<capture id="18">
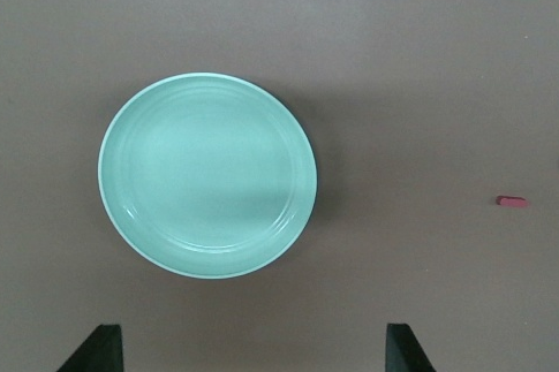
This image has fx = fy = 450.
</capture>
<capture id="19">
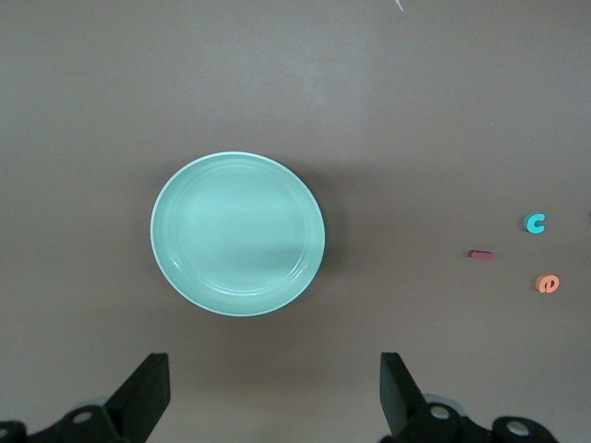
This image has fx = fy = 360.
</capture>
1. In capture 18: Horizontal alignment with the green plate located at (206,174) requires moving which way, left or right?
left
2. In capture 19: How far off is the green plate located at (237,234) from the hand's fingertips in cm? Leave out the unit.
27.9
